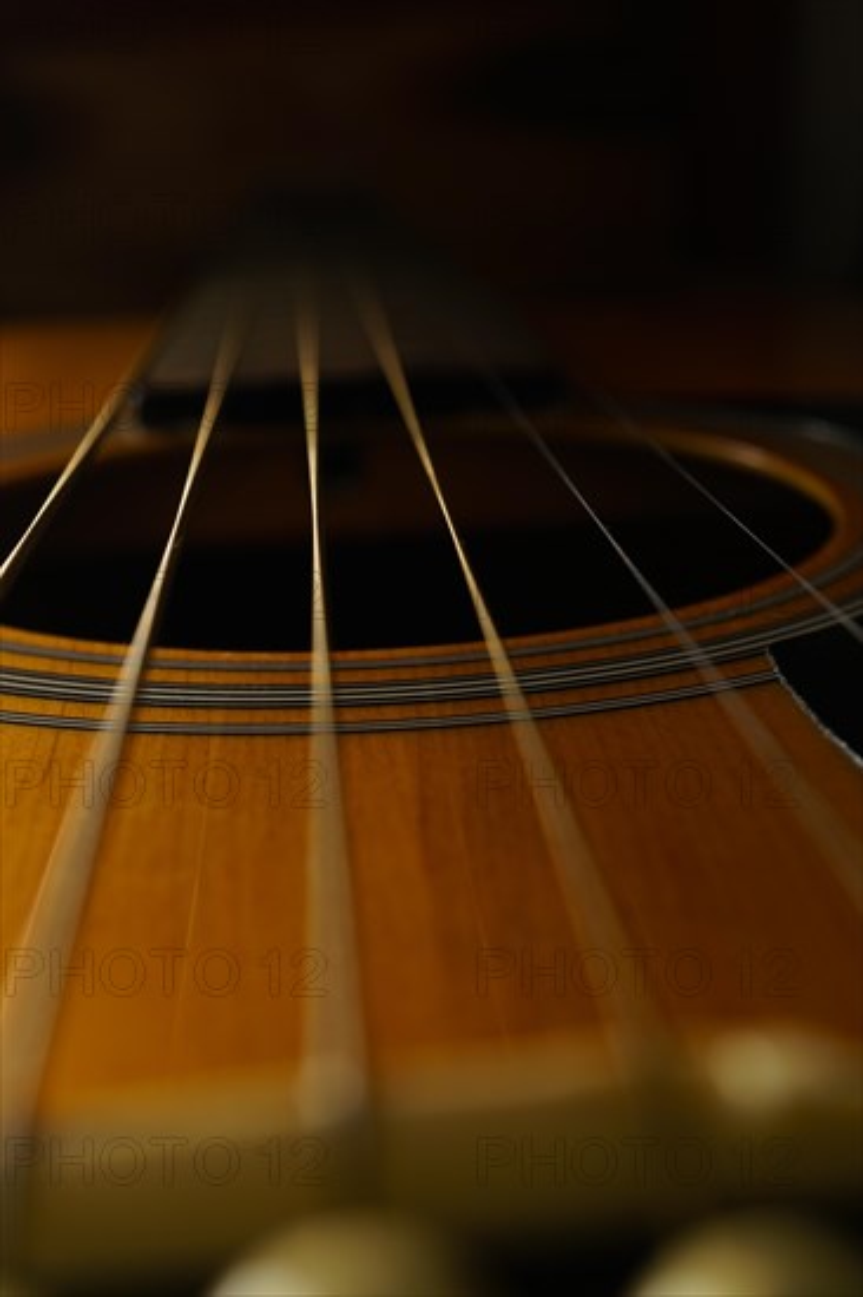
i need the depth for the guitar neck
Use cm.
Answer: Roughly 40.9 cm.
